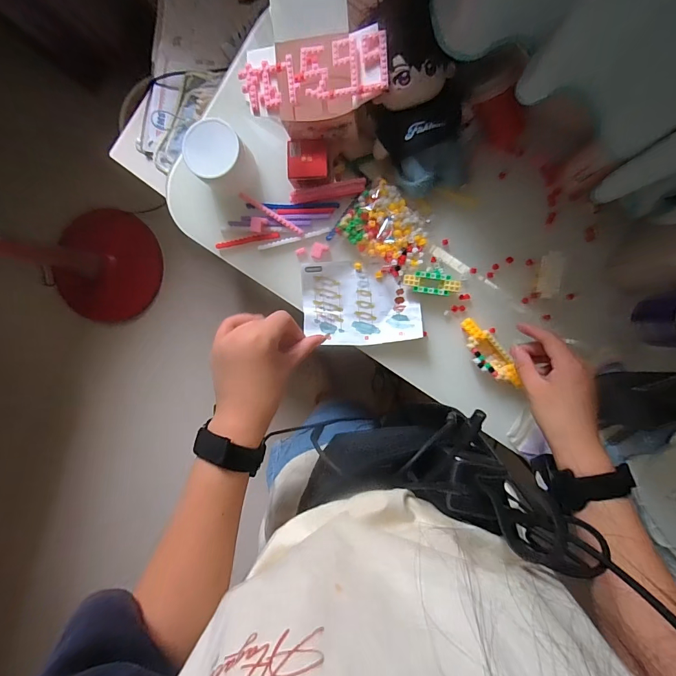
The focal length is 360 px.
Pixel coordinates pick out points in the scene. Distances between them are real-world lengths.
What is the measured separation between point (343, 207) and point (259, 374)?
0.30 metres

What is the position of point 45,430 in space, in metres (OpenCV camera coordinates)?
(-1.288, 0.405, 1.626)

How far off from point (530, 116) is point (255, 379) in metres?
0.46

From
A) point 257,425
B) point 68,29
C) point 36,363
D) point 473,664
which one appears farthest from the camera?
point 36,363

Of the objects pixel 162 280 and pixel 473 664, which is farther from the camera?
pixel 162 280

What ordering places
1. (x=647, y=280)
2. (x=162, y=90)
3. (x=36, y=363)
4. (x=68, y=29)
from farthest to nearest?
(x=36, y=363), (x=68, y=29), (x=162, y=90), (x=647, y=280)

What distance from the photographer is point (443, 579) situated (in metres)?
0.22

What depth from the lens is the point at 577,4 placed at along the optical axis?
31.6 centimetres

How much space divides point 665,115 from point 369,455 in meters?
0.41

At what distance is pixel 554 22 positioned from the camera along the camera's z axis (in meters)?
0.33

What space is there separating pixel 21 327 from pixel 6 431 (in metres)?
0.49

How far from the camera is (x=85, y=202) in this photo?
5.722 ft

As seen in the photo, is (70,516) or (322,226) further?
(70,516)

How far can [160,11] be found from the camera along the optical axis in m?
0.69

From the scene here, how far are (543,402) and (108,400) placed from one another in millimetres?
1656

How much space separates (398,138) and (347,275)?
0.613 feet

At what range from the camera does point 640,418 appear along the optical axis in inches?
15.91

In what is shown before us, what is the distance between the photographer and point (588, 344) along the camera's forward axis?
49.9cm

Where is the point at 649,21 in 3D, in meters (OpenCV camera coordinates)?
(0.258, -0.263, 0.291)

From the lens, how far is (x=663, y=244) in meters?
0.40

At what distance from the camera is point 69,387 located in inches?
62.32

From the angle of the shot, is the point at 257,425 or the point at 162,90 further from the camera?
the point at 162,90

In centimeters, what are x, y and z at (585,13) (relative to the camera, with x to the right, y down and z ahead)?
(22.3, -29.2, 31.7)
